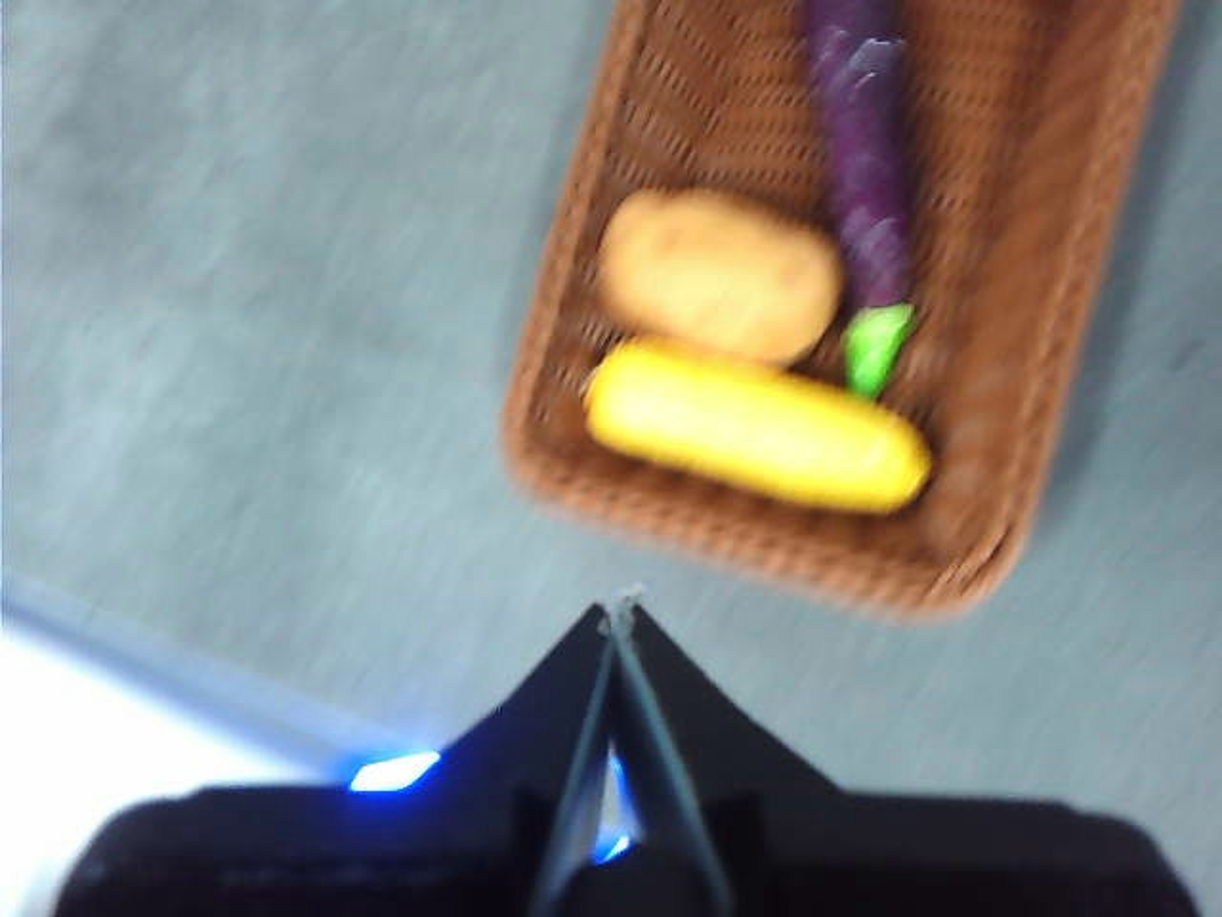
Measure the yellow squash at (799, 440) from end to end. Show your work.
Real size ≈ 13.3 cm
Endpoints: (592, 379), (924, 477)
Size in pixels = √((924 − 592)² + (477 − 379)²) = 346 px
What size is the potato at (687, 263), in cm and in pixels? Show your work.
Real size ≈ 9.3 cm
Endpoints: (604, 240), (836, 306)
Size in pixels = √((836 − 604)² + (306 − 240)²) = 241 px
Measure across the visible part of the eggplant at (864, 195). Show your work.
Real size ≈ 2.9 cm
Endpoints: (831, 199), (909, 192)
Size in pixels = √((909 − 831)² + (199 − 192)²) = 78 px
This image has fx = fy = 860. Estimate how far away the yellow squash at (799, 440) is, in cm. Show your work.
Depth = focal length × real size / size in pixels = 860 × 13.3 / 346 = 33.1 cm
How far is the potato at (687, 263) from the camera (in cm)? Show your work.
Depth = focal length × real size / size in pixels = 860 × 9.3 / 241 = 33.2 cm
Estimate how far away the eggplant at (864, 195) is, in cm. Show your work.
Depth = focal length × real size / size in pixels = 860 × 2.9 / 78 = 32.0 cm
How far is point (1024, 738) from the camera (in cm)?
33.5
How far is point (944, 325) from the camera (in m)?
0.354
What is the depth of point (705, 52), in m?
0.377
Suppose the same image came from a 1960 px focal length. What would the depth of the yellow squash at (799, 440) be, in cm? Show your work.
Depth = focal length × real size / size in pixels = 1960 × 13.3 / 346 = 75.3 cm
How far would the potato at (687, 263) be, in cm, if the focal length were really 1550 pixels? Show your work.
Depth = focal length × real size / size in pixels = 1550 × 9.3 / 241 = 59.8 cm
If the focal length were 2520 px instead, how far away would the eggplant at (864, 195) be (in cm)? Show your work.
Depth = focal length × real size / size in pixels = 2520 × 2.9 / 78 = 93.7 cm
